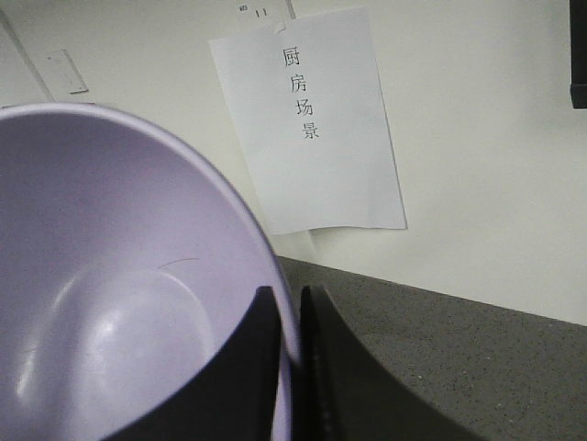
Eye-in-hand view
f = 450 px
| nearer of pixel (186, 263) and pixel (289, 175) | Pixel (186, 263) |
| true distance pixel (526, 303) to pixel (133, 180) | 0.571 m |
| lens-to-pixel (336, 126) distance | 0.582 m |
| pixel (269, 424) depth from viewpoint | 0.061 m |
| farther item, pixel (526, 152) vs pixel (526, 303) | Pixel (526, 303) |
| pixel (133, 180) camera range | 0.145 m |
